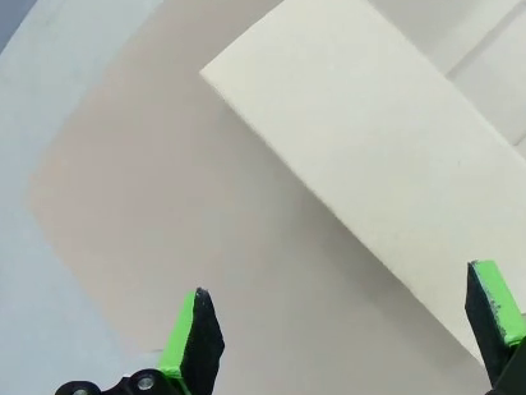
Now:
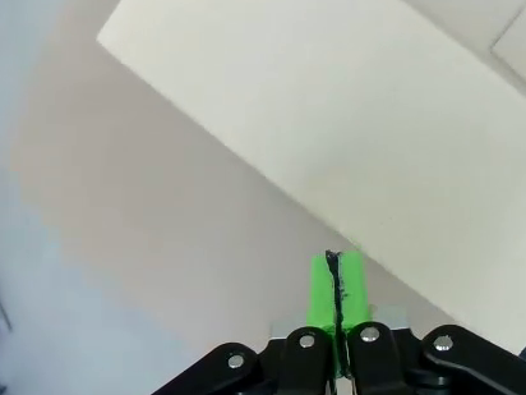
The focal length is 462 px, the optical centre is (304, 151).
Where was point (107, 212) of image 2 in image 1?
[129, 252]
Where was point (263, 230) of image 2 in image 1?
[286, 290]
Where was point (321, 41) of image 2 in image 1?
[399, 114]
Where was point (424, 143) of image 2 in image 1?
[471, 207]
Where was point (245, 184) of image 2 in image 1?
[278, 244]
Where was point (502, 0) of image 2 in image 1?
out of view
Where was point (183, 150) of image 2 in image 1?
[224, 204]
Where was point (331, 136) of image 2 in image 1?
[399, 191]
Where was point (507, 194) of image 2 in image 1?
out of view
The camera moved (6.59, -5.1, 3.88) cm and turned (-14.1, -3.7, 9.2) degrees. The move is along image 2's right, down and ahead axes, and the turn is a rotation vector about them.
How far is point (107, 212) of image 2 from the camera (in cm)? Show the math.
In image 1: (129, 252)
Lens distortion: too large to triangulate
Depth ≈ 49.5 cm
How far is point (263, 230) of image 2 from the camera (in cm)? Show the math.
In image 1: (286, 290)
Lens distortion: small
Without the rotation = (286, 290) rotated by (14.1, 3.7, -9.2) degrees = (329, 172)
Parallax in x = 329 - 263 = 66 px
Pixels from centre = 329 - 304 = 25 px
Depth = (focal length * move right - pixels from centre * move ahead) / parallax = (462 * 6.59 - 25 * 3.88) / 66 = (3044.58 - 97) / 66 = 2947.58 / 66 = 44.7 cm
